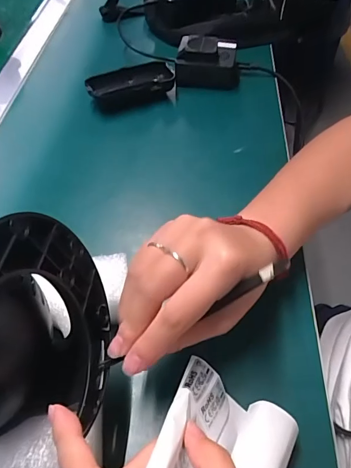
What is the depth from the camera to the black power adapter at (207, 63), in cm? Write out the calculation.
Edges: (175, 65), (238, 65)
Actual span across the line of sight ≈ 8.5 cm
Apparent span = 238 − 175 = 63 px
Focal length ≈ 370 px
Distance = focal length × actual span / apparent span = 370 × 8.5 / 63 = 49.9 cm
